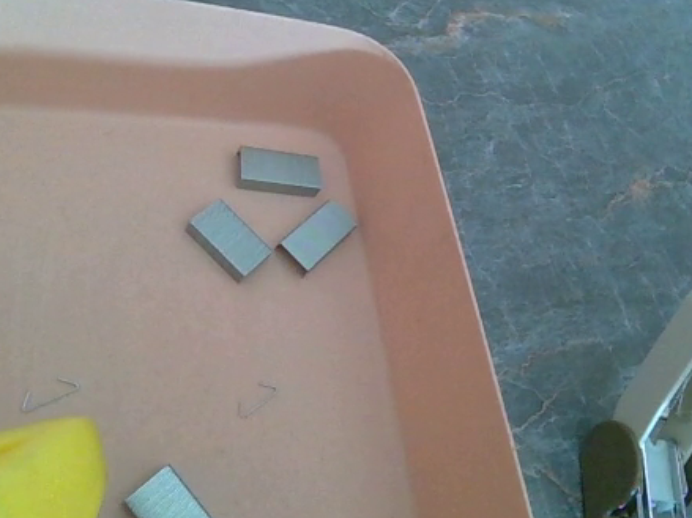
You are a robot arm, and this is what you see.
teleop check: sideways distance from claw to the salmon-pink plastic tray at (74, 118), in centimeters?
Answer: 9.7 cm left.
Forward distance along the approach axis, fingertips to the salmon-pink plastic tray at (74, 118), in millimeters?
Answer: 106 mm.
